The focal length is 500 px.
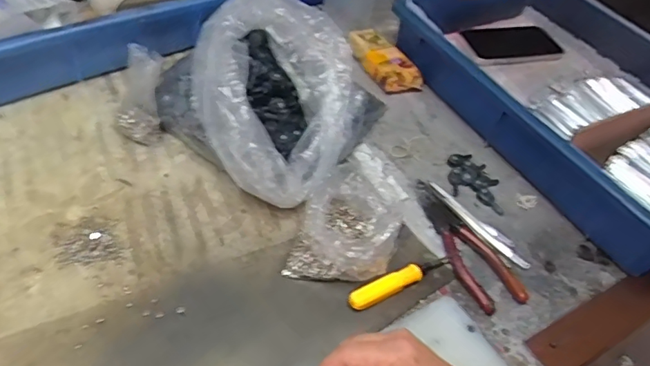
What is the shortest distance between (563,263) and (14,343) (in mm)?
481

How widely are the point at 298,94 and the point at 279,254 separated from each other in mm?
181

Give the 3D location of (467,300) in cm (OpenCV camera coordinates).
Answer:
(12.6, 10.5, 45.3)

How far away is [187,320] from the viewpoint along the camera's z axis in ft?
1.318

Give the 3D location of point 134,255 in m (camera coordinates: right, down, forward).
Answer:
(-0.168, 0.064, 0.433)

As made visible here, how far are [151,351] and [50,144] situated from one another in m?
0.252

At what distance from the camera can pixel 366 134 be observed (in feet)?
1.854

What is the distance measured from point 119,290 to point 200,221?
98mm

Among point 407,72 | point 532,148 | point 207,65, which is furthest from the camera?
point 407,72

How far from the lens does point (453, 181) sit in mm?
544

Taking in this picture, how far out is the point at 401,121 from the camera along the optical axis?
60.0 cm

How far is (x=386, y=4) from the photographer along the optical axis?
0.692m

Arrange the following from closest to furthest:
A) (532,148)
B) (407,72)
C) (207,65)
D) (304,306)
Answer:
(304,306) → (207,65) → (532,148) → (407,72)

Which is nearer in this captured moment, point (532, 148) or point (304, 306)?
point (304, 306)

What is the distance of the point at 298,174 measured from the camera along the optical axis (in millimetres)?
463

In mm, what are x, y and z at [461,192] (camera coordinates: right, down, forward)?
(144, 10, 536)

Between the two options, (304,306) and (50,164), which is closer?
(304,306)

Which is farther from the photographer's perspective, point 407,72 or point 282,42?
point 407,72

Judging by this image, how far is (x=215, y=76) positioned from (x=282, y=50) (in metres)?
0.091

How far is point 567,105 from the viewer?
0.606 metres

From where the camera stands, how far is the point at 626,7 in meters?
2.299

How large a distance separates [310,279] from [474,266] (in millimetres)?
161

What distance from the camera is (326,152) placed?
474mm
